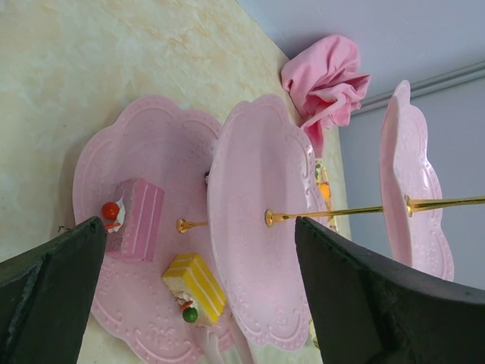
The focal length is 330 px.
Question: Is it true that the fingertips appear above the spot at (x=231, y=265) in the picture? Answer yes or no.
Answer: Yes.

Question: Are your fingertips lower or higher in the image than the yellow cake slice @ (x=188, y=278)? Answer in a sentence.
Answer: The fingertips are higher in the image.

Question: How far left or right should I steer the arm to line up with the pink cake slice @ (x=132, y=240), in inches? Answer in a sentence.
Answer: To be in line with the pink cake slice @ (x=132, y=240), the fingertips should slide 2in to the left.

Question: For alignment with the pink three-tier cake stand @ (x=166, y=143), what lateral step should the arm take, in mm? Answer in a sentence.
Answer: The left/right displacement of the pink three-tier cake stand @ (x=166, y=143) relative to the tool tip is 35mm to the left.

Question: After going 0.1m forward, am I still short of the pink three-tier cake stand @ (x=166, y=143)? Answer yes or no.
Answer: yes

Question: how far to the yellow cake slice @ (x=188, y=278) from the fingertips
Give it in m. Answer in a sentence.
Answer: The gap from the gripper tips to the yellow cake slice @ (x=188, y=278) is around 0.16m.

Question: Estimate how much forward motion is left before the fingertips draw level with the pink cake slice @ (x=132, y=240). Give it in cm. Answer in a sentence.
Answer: Along the gripper's pointing direction, the pink cake slice @ (x=132, y=240) lies ahead of the fingertips by 5cm.

